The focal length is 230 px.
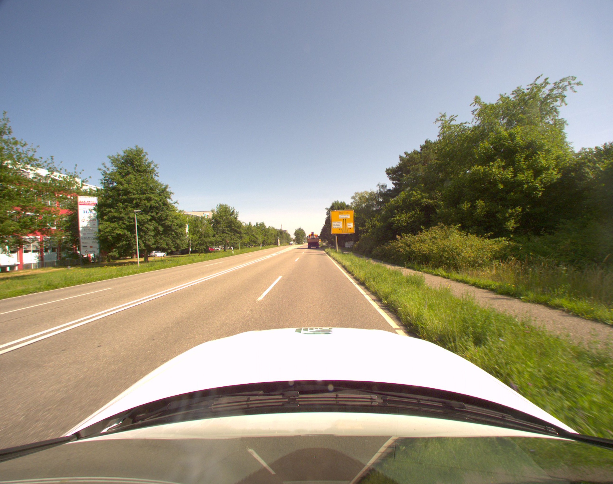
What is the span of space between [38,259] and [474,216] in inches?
2222

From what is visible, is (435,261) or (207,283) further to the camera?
(435,261)

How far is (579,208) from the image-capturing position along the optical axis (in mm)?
12689

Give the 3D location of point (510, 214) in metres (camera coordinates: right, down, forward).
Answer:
(11.75, -1.53, 13.48)

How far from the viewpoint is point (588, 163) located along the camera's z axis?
40.5ft

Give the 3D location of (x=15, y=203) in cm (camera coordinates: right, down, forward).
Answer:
(-1838, -226, 1428)

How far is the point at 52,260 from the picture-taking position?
37.2m

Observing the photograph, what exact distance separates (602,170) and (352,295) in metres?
12.5

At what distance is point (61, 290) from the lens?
9422 mm

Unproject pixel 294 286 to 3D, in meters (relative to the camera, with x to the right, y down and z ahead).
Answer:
(-0.58, 1.54, 7.90)

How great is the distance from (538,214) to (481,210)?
10.5 ft

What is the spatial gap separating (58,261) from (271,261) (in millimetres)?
41058

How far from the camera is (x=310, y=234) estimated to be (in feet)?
186

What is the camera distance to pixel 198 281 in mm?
9396

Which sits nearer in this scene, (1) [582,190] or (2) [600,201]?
(2) [600,201]

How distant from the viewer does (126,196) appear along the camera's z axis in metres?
25.1

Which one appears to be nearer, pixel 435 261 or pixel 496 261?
pixel 496 261

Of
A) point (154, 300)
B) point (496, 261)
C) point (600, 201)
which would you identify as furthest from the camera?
point (600, 201)

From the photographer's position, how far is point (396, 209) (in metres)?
22.7

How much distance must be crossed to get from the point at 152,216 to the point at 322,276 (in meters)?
26.4

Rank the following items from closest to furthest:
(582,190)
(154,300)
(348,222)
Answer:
(154,300), (582,190), (348,222)

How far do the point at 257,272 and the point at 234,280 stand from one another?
2.51 metres

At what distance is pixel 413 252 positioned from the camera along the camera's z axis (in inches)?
532
